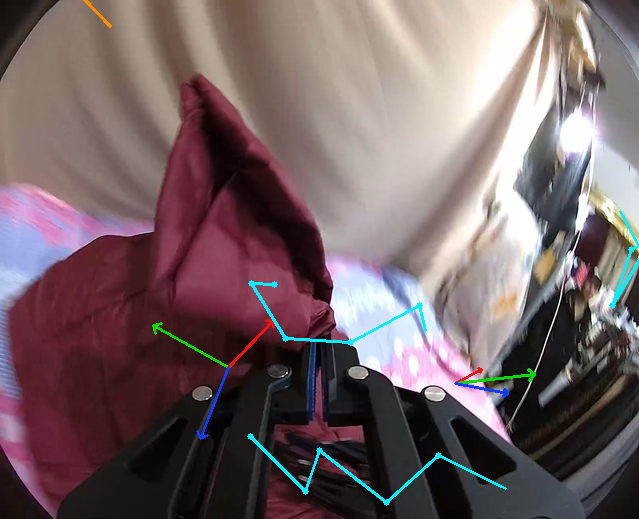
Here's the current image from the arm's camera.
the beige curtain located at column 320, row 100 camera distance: 27.0 centimetres.
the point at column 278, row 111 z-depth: 27.0 centimetres.
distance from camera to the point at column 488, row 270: 65.9 centimetres.
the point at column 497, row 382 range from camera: 121.7 centimetres.
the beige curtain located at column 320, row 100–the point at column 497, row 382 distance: 186.9 centimetres.
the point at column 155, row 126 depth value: 22.4 centimetres.
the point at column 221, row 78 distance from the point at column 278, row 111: 8.9 centimetres.
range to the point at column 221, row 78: 20.8 centimetres.
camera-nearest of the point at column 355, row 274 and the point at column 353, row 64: The point at column 353, row 64.
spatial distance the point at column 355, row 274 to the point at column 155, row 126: 55.0 centimetres.
